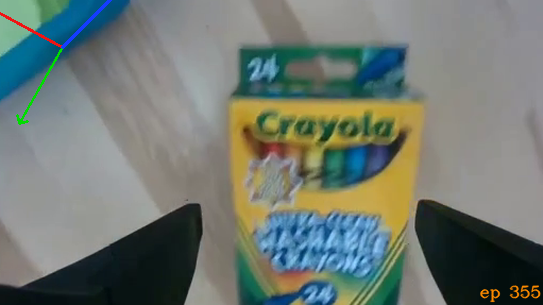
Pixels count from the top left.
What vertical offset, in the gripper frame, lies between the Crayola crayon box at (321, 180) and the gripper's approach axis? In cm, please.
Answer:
According to the wrist camera, the Crayola crayon box at (321, 180) sits relative to the claw's center line at 0.6 cm up.
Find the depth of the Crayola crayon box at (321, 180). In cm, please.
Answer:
Looking through the camera, the Crayola crayon box at (321, 180) is about 12.3 cm away.
